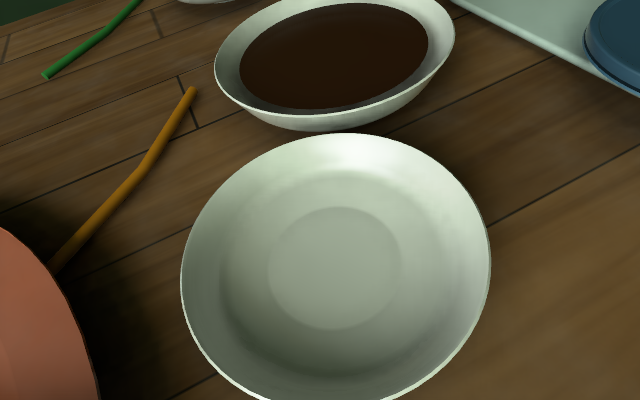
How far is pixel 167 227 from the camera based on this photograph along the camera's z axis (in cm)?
26.8

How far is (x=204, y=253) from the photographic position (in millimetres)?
215

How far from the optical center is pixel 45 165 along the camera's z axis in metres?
0.340

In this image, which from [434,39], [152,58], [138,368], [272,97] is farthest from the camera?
[152,58]

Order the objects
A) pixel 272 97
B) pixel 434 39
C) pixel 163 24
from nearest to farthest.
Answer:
pixel 272 97
pixel 434 39
pixel 163 24

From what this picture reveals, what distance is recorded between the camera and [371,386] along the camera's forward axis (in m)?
0.159

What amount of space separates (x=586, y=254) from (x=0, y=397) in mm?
337

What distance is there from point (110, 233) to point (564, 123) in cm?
35.9

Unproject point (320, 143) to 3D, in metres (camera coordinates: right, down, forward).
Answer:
(0.000, -0.040, 0.249)

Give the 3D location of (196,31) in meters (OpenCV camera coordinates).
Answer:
(-0.163, -0.222, 0.464)

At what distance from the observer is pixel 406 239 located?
219mm

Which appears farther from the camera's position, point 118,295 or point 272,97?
point 272,97

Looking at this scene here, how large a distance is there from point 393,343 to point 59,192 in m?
0.311

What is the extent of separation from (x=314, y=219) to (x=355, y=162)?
0.165 feet

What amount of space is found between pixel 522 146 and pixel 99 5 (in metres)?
0.669

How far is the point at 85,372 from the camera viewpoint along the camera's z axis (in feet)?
0.589

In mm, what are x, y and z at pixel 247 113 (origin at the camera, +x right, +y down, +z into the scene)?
(-70, -83, 338)

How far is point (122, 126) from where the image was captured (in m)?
0.359

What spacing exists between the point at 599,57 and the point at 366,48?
171 millimetres

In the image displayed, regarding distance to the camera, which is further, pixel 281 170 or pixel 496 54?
pixel 496 54

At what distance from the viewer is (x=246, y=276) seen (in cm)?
22.0

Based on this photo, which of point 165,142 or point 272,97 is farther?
point 165,142

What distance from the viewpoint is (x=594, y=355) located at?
0.173 metres
